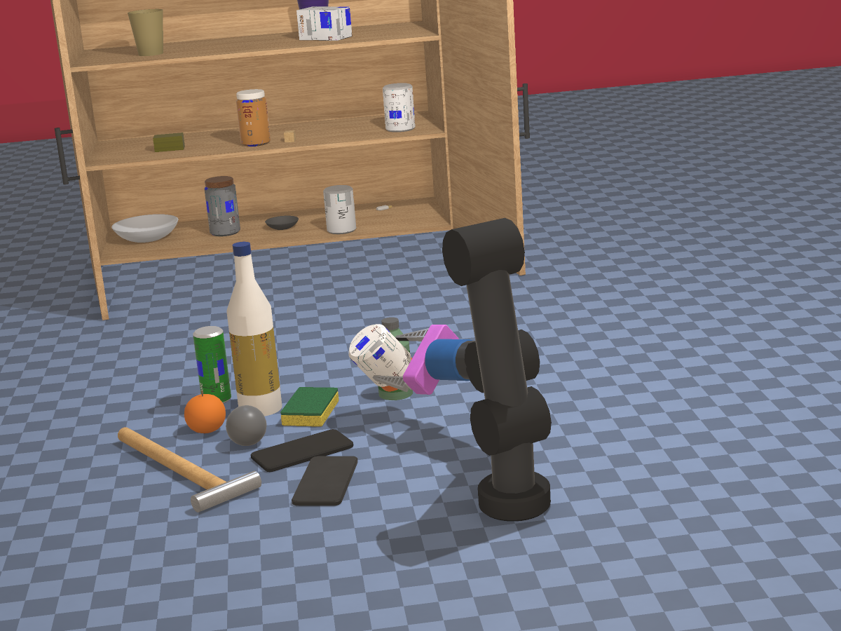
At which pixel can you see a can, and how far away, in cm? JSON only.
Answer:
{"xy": [212, 362], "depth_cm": 236.8}

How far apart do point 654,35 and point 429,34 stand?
203.2 centimetres

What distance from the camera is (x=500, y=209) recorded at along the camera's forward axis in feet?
9.923

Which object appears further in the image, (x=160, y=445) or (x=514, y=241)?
(x=160, y=445)

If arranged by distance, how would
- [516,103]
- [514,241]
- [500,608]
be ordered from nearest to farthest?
1. [500,608]
2. [514,241]
3. [516,103]

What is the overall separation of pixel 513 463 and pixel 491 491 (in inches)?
2.27

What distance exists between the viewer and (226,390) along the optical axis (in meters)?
2.398

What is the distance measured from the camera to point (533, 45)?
5.001 meters

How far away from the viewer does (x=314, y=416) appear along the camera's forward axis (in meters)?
2.272

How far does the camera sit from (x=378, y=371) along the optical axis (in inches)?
87.57

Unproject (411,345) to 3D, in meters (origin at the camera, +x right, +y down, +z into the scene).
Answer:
(-0.017, 0.058, 2.616)

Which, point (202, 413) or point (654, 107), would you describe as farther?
point (654, 107)

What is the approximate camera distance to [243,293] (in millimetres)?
2276

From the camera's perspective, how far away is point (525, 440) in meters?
1.894

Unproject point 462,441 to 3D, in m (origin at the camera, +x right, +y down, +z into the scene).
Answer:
(0.069, 0.204, 2.182)

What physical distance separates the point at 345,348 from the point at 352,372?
0.134m

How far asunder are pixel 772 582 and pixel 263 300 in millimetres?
989

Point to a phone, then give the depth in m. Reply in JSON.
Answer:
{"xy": [301, 450], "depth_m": 2.172}

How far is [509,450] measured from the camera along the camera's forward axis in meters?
1.898
